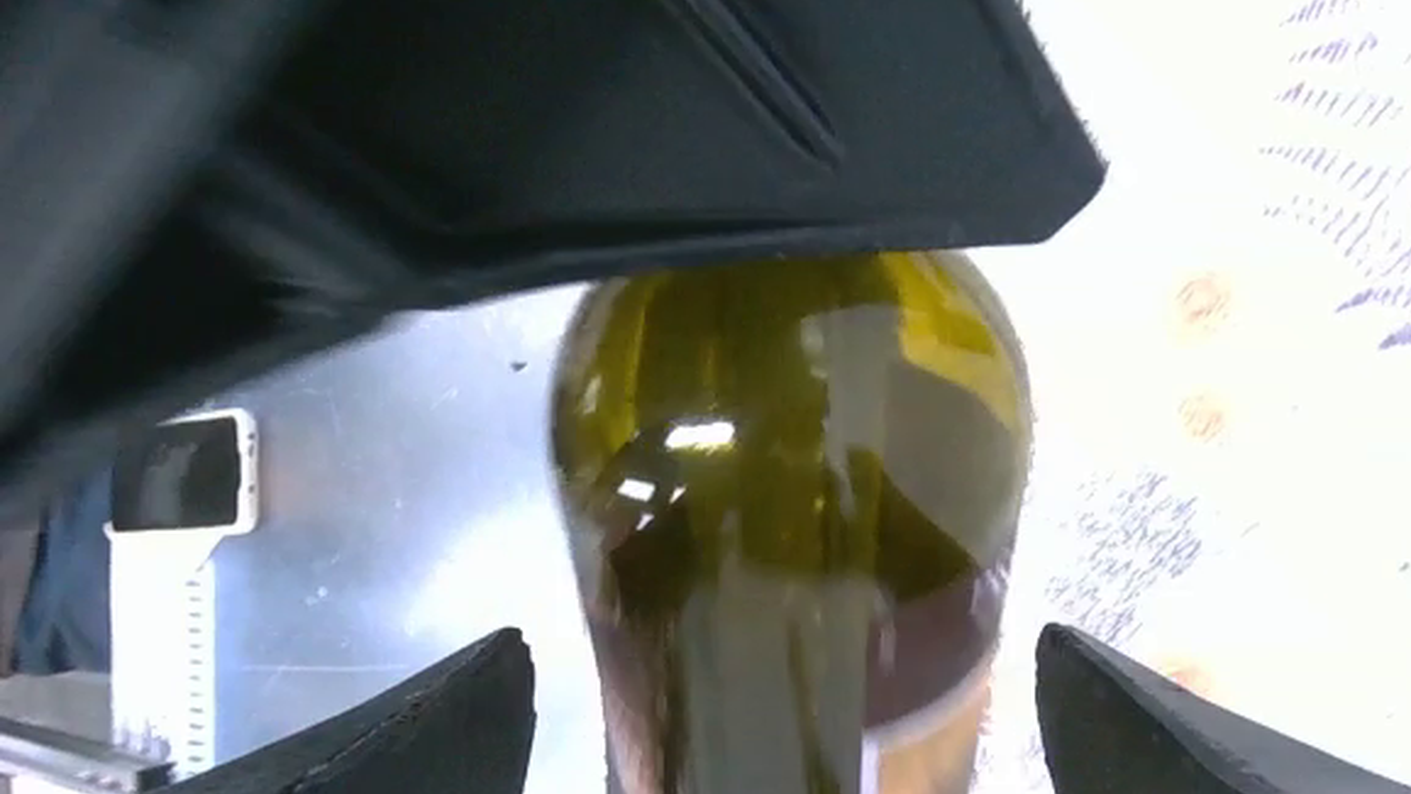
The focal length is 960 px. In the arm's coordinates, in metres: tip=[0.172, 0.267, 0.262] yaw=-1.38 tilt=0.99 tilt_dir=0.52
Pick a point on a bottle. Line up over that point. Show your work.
Bottle: pixel (794, 436)
Spot straight below the gripper: (1075, 599)
Error right in the image ≈ 0.019 m (measured parallel to the ground, though from here the point appears left of the landing spot)
Error up in the image ≈ 0.029 m
Image right, in the arm's axes = (cos(yaw), sin(yaw)) = (cos(-1.38), sin(-1.38)) = (0.190, -0.982)
Image up, in the arm's axes = (-sin(yaw), cos(yaw)) = (0.982, 0.190)
Move = error right × image right + error up × image up = 0.019 × (0.190, -0.982) + 0.029 × (0.982, 0.190) = (0.032, -0.013) m
New position = tip + move = (0.172, 0.267) + (0.032, -0.013) = (0.204, 0.254) m
Length of the move = √(0.032² + (-0.013)²) = 0.035 m
Already lined up (within 0.02 m)? 0.035 ≥ 0.02, so no
